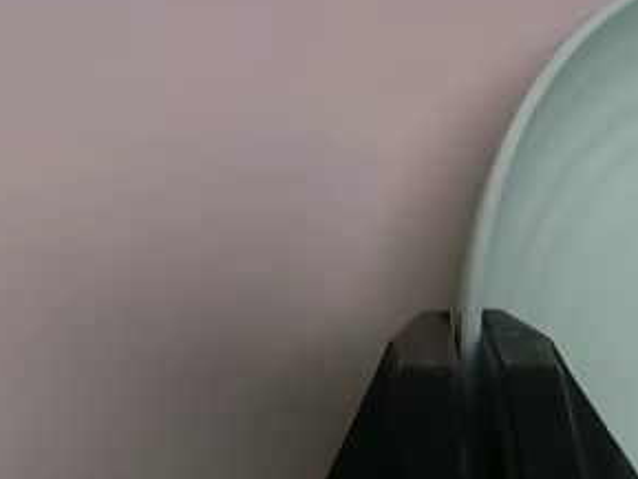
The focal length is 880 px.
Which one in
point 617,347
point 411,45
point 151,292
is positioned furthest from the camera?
point 411,45

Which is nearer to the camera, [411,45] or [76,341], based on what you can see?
[76,341]

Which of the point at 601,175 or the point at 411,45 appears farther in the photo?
the point at 411,45

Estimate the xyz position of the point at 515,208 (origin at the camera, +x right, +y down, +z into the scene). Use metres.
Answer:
(0.032, -0.005, 0.141)

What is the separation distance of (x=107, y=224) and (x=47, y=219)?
0.037ft

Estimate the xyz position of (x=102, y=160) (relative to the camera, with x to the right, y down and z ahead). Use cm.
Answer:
(-4.3, -1.6, 17.7)

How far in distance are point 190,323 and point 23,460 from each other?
3.7 centimetres

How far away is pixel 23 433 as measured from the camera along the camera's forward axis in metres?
0.154

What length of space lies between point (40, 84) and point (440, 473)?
0.439ft

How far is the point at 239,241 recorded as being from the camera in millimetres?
171

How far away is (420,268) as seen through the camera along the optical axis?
17.2 cm

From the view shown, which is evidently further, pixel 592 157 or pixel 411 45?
pixel 411 45

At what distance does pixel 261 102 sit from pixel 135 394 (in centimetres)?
6.6

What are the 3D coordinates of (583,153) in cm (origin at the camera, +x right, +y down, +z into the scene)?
(4.7, -1.5, 15.1)

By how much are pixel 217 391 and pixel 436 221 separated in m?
0.055

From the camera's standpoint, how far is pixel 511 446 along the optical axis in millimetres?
85

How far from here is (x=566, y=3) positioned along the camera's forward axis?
20.0 cm

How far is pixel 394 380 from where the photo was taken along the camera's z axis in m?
0.094

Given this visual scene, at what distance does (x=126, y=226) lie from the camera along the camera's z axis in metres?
0.171

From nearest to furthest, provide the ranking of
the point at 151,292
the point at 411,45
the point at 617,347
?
1. the point at 617,347
2. the point at 151,292
3. the point at 411,45

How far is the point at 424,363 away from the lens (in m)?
0.097

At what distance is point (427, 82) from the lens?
0.189 meters

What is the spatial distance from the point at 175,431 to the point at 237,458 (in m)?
0.012
